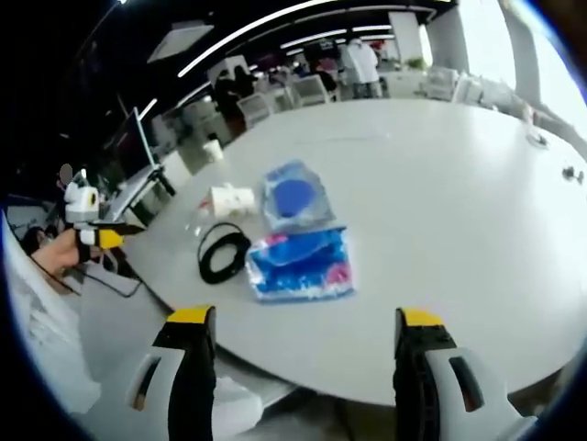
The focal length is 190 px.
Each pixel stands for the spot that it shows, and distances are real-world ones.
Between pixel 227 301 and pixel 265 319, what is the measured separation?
0.238 ft

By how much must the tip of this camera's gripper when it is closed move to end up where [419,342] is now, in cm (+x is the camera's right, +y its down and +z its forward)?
(3.6, -0.8, -7.1)

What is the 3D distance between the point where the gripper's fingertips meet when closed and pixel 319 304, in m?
0.103

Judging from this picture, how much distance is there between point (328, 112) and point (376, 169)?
24.29 inches

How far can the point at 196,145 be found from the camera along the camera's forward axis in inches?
163.48

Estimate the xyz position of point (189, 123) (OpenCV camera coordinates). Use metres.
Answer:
(-2.918, -2.593, 3.886)

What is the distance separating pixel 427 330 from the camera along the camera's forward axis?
0.064 meters

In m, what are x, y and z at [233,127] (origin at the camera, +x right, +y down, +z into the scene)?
(-1.313, -1.839, 3.189)

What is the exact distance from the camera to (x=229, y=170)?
61.9cm

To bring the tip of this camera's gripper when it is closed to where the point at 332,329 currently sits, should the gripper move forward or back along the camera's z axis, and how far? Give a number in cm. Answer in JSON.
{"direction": "forward", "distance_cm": 6.7}

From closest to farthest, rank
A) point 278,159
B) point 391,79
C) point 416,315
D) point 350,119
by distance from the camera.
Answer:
point 416,315 < point 278,159 < point 350,119 < point 391,79

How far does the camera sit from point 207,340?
0.248 feet

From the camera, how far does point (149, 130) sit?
3232mm

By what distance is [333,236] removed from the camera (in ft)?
0.775

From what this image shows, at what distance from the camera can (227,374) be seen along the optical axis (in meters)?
0.180

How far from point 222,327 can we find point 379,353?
205 mm

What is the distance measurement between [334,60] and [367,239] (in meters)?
3.562

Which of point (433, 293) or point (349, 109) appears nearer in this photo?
point (433, 293)

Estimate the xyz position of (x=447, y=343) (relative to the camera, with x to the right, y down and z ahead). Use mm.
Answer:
(60, 49, 52)

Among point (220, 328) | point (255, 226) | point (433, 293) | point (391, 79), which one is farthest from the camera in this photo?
point (391, 79)

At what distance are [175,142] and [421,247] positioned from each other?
552.2cm

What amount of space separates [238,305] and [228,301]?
0.019 metres

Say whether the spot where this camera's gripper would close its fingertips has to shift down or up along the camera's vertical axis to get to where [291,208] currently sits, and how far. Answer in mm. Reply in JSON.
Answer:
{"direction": "up", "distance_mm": 85}

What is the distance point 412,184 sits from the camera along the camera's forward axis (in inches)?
12.60

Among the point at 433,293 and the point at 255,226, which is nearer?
the point at 433,293

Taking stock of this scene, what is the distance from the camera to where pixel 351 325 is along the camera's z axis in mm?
191

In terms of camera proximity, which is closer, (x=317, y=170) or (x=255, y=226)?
(x=255, y=226)
